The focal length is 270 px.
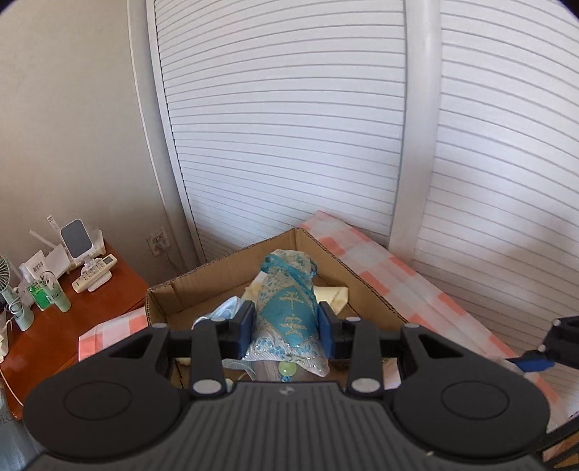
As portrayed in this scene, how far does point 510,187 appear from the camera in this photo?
284mm

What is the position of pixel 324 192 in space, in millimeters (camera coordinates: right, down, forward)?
(80, -107, 557)

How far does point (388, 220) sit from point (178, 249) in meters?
0.83

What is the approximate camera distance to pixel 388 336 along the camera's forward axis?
95 millimetres

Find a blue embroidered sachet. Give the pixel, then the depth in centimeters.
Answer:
[288, 301], 13.8 centimeters

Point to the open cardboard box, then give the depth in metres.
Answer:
[224,275], 0.388 metres

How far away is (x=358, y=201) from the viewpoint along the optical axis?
0.52 m

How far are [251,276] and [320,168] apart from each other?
0.865ft

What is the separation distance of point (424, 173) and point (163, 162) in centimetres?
80.8

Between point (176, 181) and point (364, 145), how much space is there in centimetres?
68.7

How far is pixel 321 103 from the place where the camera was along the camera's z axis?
44.5 cm

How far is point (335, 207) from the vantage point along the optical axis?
558 mm

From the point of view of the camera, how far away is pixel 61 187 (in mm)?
578

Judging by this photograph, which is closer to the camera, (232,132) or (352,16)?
(352,16)

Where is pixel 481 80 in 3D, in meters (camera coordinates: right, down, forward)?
(0.258, -0.215, 0.236)

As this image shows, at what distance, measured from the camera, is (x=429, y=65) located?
269mm

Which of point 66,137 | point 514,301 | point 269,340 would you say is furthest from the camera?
point 66,137

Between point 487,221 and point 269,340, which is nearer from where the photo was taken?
point 269,340

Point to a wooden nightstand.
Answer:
(54, 319)

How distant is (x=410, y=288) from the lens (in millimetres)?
387
